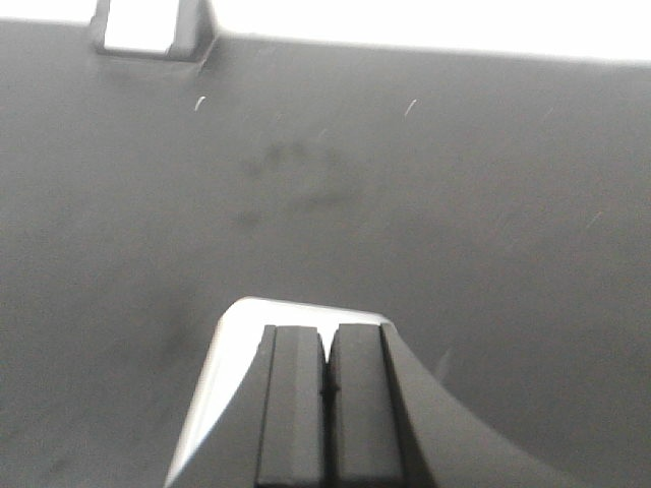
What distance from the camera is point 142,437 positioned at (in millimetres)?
383

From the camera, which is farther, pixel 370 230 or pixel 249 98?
pixel 249 98

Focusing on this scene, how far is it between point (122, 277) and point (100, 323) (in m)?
0.050

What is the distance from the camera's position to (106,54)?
0.688 m

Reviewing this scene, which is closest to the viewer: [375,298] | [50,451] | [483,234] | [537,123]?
[50,451]

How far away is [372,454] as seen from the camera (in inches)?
3.07

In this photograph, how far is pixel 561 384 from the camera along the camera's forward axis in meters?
0.407

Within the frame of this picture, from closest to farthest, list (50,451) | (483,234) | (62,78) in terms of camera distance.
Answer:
1. (50,451)
2. (483,234)
3. (62,78)

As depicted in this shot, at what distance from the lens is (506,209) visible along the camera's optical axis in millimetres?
526

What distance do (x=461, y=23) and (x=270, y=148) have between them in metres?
0.315

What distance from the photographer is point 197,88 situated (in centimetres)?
65.7

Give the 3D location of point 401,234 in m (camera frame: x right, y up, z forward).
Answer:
(0.075, -0.007, 0.505)

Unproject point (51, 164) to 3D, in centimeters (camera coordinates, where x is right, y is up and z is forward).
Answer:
(-31.1, 7.2, 57.3)

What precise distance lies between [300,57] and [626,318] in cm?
50.2

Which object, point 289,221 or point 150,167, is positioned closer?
point 289,221

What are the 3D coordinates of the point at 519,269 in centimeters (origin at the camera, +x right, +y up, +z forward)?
(18.3, -4.0, 47.9)

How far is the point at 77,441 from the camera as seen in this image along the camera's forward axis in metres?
0.381

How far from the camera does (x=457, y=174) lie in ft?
1.834

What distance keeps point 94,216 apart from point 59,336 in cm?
13.7

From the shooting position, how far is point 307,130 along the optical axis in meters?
0.606

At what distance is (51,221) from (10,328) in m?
0.123

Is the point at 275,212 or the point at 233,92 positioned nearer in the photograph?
the point at 275,212

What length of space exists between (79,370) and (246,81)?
41.0cm
